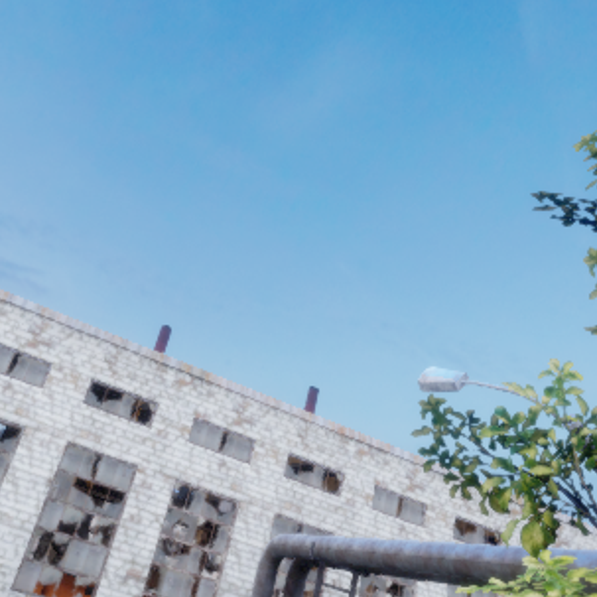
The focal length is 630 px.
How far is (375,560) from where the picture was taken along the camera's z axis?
46.5 feet

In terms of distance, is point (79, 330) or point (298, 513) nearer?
point (79, 330)

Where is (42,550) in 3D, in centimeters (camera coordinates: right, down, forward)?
(-1579, 1531, 3781)

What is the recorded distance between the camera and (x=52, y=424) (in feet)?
75.9

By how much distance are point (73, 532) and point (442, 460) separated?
27071 mm

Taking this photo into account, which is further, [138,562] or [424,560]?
[138,562]

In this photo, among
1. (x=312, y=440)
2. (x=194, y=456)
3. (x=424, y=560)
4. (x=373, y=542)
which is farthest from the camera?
(x=312, y=440)

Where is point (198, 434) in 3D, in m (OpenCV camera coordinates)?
(-5.93, 7.68, 35.81)

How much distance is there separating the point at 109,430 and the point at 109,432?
74 millimetres

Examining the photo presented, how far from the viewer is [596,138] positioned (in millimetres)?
5549

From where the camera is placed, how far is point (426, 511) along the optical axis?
30.2m

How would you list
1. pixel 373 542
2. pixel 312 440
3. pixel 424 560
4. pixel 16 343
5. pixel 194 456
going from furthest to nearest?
pixel 312 440 → pixel 194 456 → pixel 16 343 → pixel 373 542 → pixel 424 560

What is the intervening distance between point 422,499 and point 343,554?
1608 cm

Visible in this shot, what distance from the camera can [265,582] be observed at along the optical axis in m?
18.1

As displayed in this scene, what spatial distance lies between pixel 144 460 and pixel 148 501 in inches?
60.1

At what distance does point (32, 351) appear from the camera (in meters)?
23.5

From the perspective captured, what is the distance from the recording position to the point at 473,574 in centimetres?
1178

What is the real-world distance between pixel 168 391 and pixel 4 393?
249 inches

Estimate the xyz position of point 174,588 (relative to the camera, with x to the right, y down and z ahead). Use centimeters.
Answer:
(-828, 1860, 4106)

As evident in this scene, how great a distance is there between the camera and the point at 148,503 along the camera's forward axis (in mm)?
24091

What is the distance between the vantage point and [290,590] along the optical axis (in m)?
18.5

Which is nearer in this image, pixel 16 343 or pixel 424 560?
pixel 424 560

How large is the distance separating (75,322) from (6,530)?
7.82m
